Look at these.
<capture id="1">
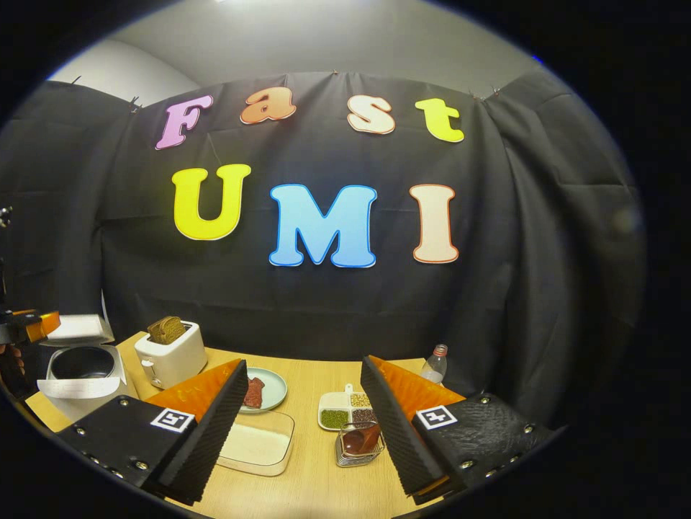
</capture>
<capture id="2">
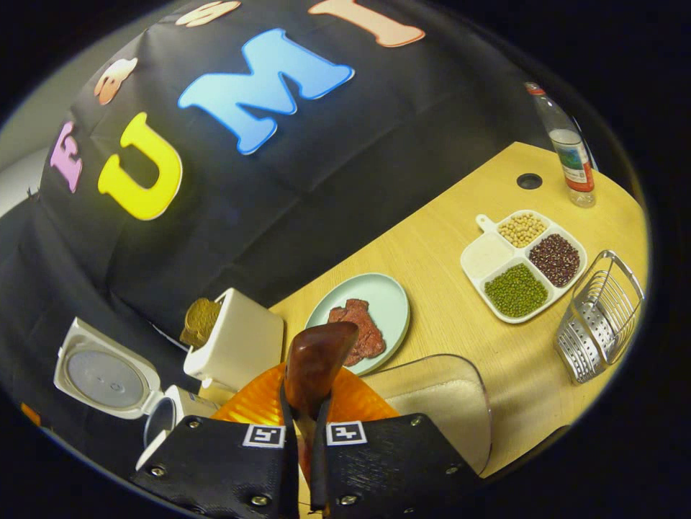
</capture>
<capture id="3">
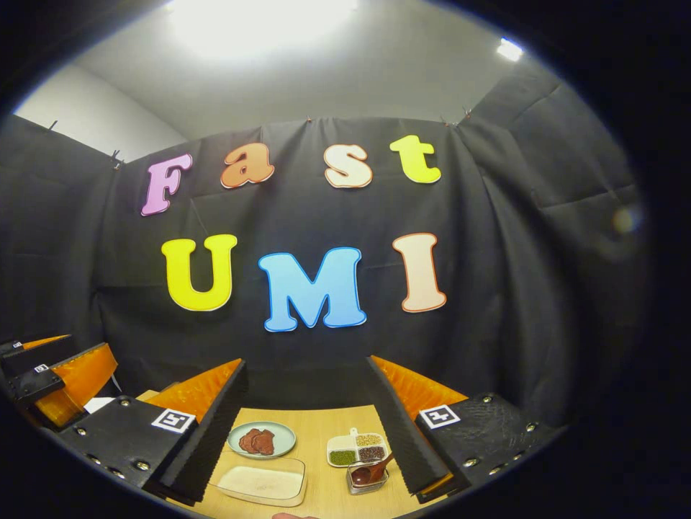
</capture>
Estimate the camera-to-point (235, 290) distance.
27.8 inches.

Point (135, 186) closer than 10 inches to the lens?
No.

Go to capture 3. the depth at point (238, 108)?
63.2 inches.

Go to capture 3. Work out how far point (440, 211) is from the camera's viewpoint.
34.0 inches.

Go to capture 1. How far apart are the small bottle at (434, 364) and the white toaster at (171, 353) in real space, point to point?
23.2 inches.

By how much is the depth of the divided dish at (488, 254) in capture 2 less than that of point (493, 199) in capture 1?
18.1 inches.

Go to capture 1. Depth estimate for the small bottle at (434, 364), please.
17.0 inches.

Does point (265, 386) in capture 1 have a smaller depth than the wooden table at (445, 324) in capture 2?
No.

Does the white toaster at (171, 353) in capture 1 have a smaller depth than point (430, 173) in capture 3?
Yes.

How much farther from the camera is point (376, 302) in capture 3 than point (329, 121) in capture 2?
14.2 inches.

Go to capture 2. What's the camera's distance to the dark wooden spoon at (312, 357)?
3.2 inches.

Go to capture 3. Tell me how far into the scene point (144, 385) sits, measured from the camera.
21.1 inches.

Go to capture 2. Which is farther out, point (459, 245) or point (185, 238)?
Point (185, 238).

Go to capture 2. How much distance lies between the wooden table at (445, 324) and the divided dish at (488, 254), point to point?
5.1 inches.

